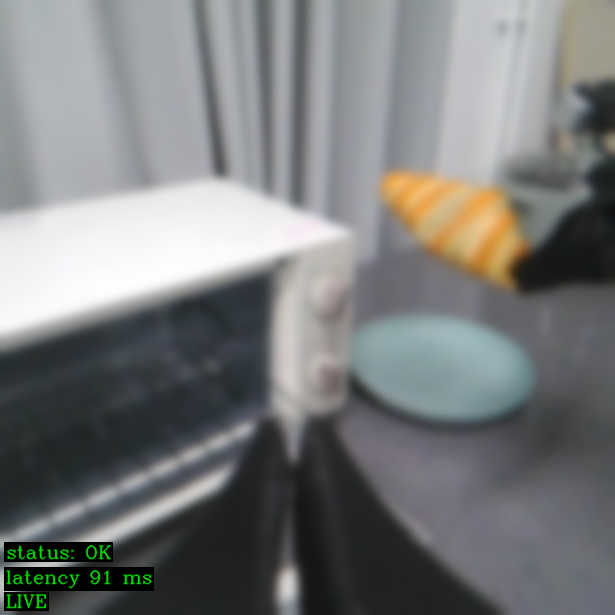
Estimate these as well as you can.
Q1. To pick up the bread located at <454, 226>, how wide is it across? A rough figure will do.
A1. 2 in.

